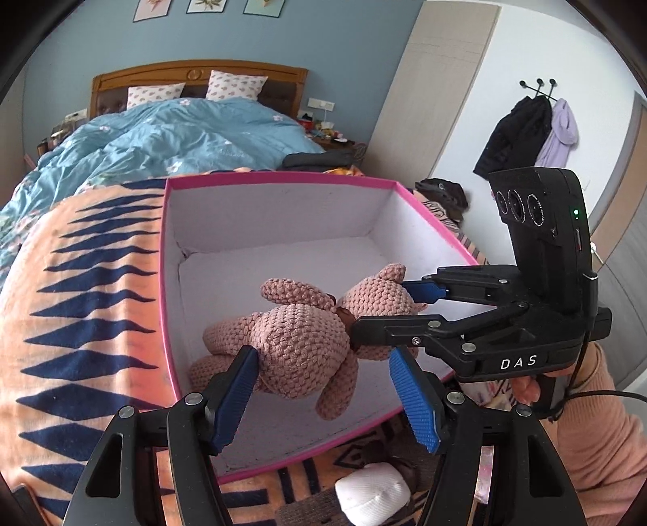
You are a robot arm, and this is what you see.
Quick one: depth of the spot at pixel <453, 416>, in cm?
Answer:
It's roughly 6.4 centimetres from the lens.
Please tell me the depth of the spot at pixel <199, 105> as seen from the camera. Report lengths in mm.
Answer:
Somewhere near 1040 millimetres.
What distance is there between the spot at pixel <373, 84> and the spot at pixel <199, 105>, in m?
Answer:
Somewhere around 1.492 metres.
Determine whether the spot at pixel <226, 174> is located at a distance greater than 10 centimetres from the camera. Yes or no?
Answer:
yes
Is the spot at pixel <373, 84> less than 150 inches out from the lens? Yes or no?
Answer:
yes
